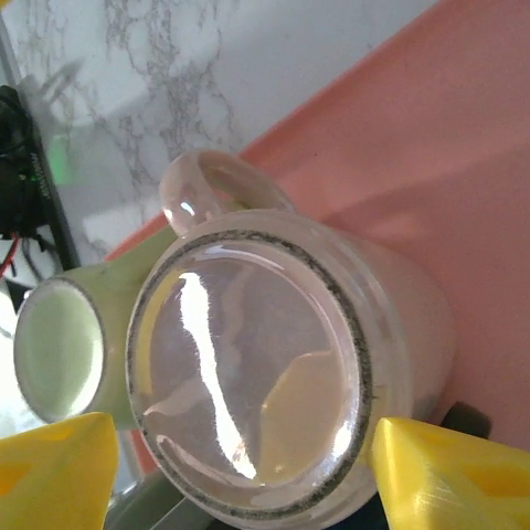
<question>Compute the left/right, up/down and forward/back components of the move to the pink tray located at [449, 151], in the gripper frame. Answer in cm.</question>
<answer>Move 8.9 cm right, 3.9 cm up and 12.8 cm forward.</answer>
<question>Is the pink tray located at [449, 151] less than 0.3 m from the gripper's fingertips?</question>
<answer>yes</answer>
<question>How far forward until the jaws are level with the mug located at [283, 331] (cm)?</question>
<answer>2.0 cm from the fingertips.</answer>
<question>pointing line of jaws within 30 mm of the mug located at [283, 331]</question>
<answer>yes</answer>
